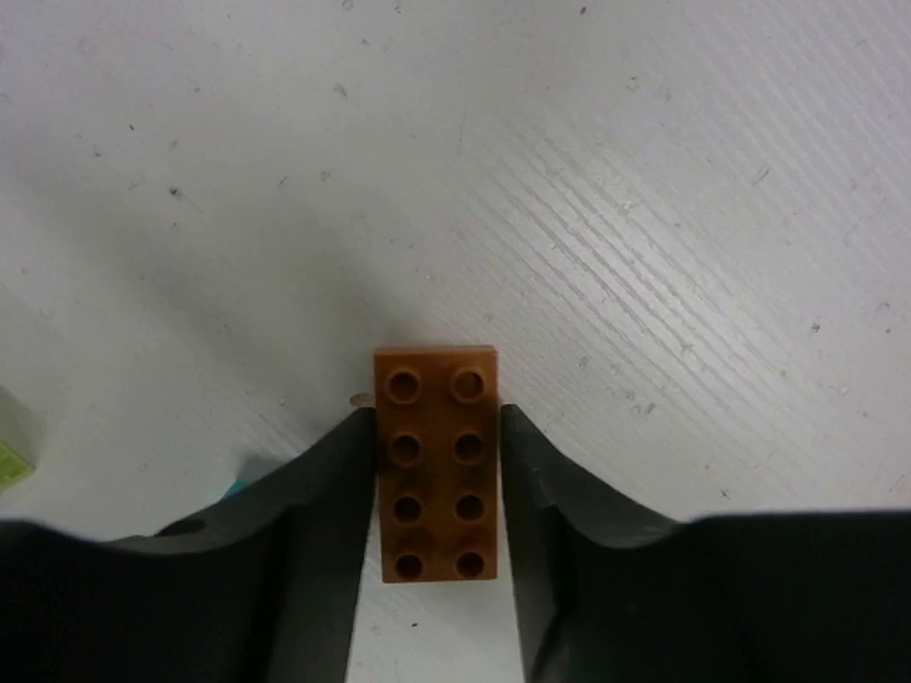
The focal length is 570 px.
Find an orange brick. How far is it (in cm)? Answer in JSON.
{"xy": [437, 404], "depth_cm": 14.2}
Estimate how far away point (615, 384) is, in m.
0.153
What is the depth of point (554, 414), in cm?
15.4
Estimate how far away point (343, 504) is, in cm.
10.3
